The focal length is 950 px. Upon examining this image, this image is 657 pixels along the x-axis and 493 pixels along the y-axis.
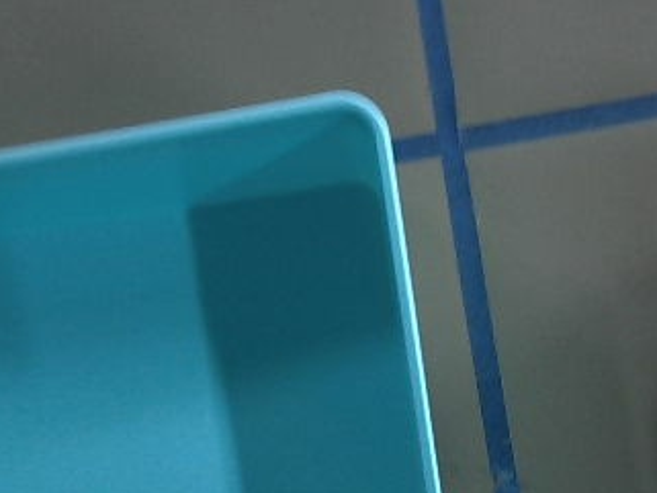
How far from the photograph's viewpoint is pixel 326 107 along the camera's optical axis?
28.3cm

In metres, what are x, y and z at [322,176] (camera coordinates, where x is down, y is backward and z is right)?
(-0.027, -0.370, -0.002)

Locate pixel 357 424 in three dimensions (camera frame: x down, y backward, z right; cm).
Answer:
(7.2, -38.1, 1.2)

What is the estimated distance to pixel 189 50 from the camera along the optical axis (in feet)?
1.320

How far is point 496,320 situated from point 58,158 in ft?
0.586

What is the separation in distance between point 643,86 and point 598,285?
0.267 feet

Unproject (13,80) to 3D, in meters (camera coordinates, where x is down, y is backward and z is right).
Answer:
(-0.068, -0.412, -0.130)

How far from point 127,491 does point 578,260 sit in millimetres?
206

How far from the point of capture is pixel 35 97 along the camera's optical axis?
410 mm

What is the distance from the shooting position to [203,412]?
0.390 m

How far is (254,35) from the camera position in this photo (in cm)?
39.9

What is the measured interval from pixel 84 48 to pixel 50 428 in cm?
15.8

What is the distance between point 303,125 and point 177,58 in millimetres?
126

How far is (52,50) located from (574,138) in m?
0.218

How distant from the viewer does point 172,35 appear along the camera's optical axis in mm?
404

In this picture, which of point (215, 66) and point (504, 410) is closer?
point (504, 410)

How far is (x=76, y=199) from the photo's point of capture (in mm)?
359

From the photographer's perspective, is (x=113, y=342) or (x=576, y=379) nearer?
(x=576, y=379)

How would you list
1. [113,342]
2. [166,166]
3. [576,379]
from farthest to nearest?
[113,342] → [576,379] → [166,166]

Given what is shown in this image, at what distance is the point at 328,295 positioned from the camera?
38.6 centimetres

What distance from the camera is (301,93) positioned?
395 millimetres

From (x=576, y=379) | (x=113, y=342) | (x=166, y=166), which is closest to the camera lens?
(x=166, y=166)
